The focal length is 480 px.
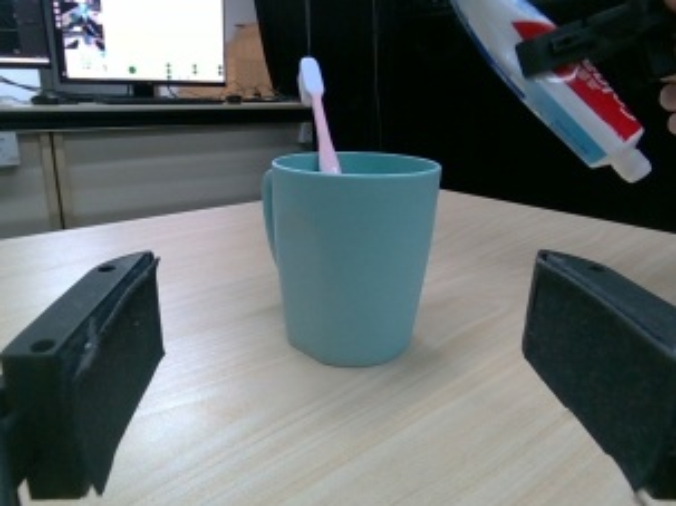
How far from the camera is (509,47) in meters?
0.331

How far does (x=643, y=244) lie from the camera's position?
1.599ft

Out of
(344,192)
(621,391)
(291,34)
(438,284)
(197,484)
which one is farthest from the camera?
(291,34)

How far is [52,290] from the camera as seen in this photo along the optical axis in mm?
324

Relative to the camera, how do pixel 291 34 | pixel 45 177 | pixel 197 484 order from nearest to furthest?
1. pixel 197 484
2. pixel 45 177
3. pixel 291 34

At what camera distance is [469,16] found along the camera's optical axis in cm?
33.8

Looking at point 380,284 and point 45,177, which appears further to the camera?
point 45,177

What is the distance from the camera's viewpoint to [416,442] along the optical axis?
0.660ft

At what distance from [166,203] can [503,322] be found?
137.7 centimetres

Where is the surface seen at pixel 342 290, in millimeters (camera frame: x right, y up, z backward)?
(1, -18, -235)

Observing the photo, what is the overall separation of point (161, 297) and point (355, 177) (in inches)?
7.24

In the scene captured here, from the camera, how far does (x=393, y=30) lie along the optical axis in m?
1.450

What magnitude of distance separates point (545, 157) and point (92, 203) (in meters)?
1.233

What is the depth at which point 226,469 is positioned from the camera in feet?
0.589

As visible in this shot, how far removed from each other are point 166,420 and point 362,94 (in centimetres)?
139.3

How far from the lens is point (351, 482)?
0.585 feet

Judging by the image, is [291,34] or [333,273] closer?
[333,273]

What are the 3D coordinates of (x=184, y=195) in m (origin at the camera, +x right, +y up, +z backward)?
(-0.505, 0.190, -1.537)

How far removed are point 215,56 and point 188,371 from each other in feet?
5.633

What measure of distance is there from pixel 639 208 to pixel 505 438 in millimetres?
1053

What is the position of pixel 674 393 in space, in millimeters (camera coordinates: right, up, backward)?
(43, -18, -66)

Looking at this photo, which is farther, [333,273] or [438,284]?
[438,284]

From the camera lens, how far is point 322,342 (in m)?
0.250
